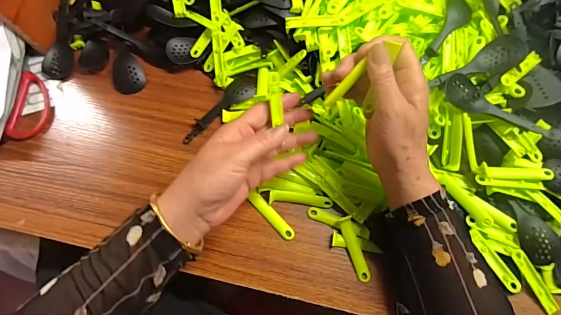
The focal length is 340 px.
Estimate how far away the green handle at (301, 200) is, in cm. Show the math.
Opposite edges: (268, 197), (331, 201)
Real size: about 7.6 cm
Size in pixels = sqrt((331 - 268)^2 + (201 - 197)^2) = 63 px
Distance = focal length * real size / size in pixels = 340 * 7.6 / 63 = 41.0 cm
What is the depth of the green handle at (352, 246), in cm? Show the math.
Opposite edges: (343, 217), (366, 282)
Real size: about 7.9 cm
Size in pixels = sqrt((366 - 343)^2 + (282 - 217)^2) = 69 px
Distance = focal length * real size / size in pixels = 340 * 7.9 / 69 = 38.9 cm
